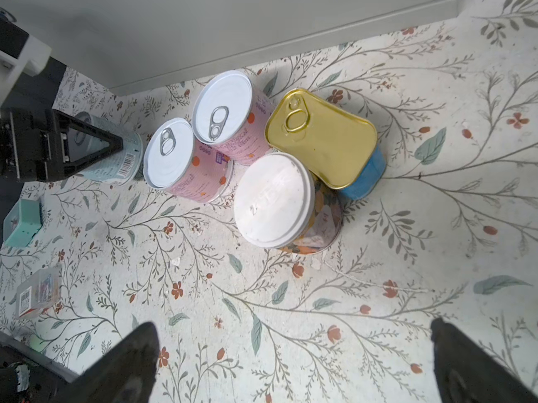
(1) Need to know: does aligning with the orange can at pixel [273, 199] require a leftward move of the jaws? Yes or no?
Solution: yes
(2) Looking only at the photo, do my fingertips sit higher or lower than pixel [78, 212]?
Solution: lower
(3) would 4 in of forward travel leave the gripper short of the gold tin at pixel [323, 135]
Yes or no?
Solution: yes
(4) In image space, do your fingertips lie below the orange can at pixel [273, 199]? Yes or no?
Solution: yes
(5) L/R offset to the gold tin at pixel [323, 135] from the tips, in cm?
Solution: 2.4 cm right
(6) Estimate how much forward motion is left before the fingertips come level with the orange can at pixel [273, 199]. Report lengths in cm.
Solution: roughly 10.8 cm
